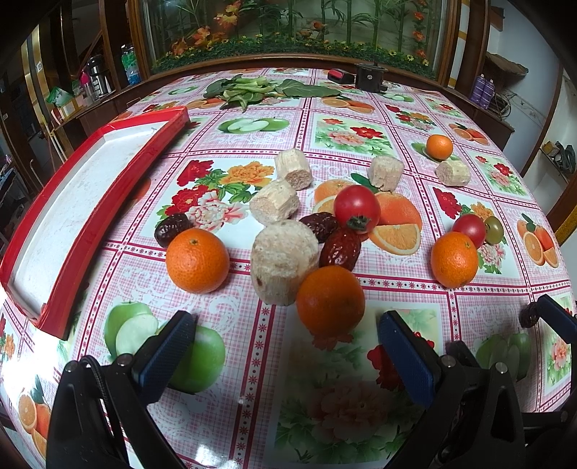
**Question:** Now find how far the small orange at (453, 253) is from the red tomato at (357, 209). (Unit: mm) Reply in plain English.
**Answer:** Looks like 67mm.

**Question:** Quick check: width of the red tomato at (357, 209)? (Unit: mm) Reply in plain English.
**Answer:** Somewhere near 30mm.

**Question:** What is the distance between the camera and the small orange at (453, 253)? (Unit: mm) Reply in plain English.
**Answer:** It's about 105mm away.

